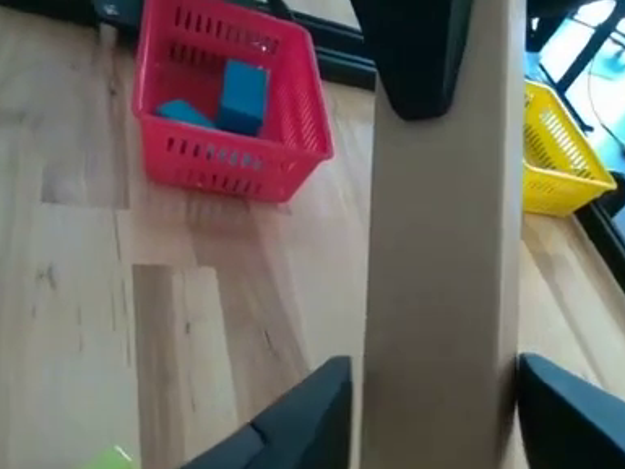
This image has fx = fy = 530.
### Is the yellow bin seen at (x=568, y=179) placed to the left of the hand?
no

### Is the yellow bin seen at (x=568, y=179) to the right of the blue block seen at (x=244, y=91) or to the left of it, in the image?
right

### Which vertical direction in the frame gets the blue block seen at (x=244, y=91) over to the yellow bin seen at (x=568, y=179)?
down

